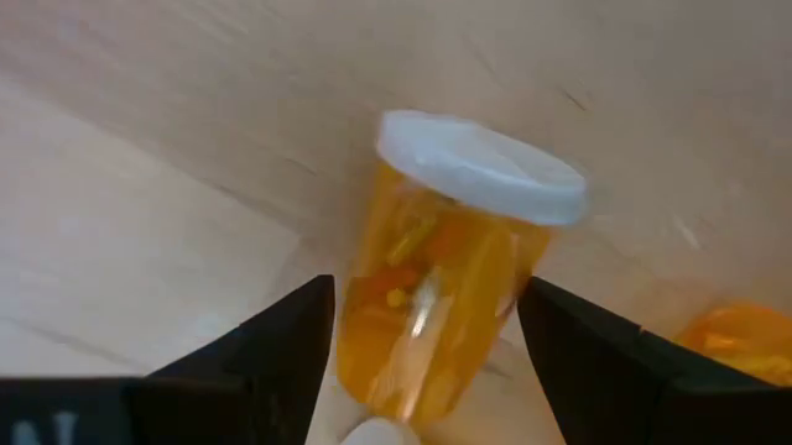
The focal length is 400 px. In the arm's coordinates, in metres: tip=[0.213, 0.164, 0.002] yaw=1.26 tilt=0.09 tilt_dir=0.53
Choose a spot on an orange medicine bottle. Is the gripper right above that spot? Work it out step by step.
Orange medicine bottle: pixel (438, 278)
Going straight down, the gripper lands at: (433, 289)
Gap right in the picture ≈ 0.001 m
Gap up in the picture ≈ 0.008 m
Picture right, in the arm's axes = (cos(yaw), sin(yaw)) = (cos(1.26), sin(1.26)) = (0.306, 0.952)
Picture up, in the arm's axes = (-sin(yaw), cos(yaw)) = (-0.952, 0.306)
Move = gap right * picture right + gap up * picture up = 0.001 * (0.306, 0.952) + 0.008 * (-0.952, 0.306) = (-0.007, 0.003) m
New position = tip + move = (0.213, 0.164) + (-0.007, 0.003) = (0.206, 0.167) m
Distance to move = sqrt((-0.007)^2 + 0.003^2) = 0.008 m
Lined up (within 0.02 m)? 0.008 < 0.02, so yes
